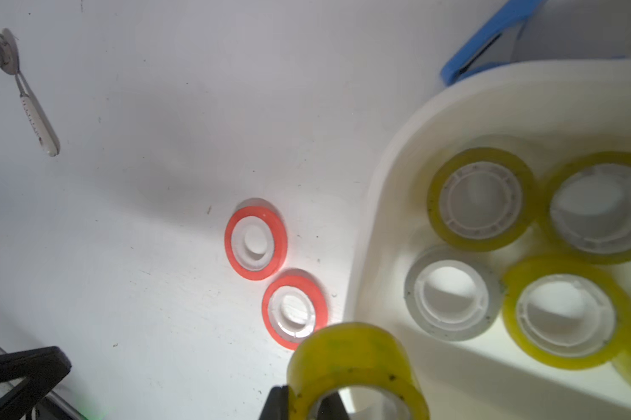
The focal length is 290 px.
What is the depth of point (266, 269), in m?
0.220
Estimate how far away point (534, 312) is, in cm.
14.9
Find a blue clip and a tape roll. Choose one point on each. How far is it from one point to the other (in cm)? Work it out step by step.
Blue clip: pixel (498, 34), depth ~ 13.4 cm
Tape roll: pixel (577, 338), depth ~ 13.8 cm
Offset across the image ~ 14.1 cm
Depth offset = 13.8 - 13.4 = 0.4 cm
Straight-line distance = sqrt(offset across the image**2 + depth offset**2) = sqrt(14.1**2 + 0.4**2) = 14.1 cm
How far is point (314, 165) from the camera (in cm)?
20.0
